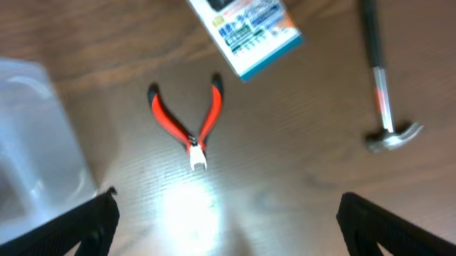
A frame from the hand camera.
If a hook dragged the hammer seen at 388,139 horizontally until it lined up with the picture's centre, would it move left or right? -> left
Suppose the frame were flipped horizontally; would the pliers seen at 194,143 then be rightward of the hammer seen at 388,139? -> yes
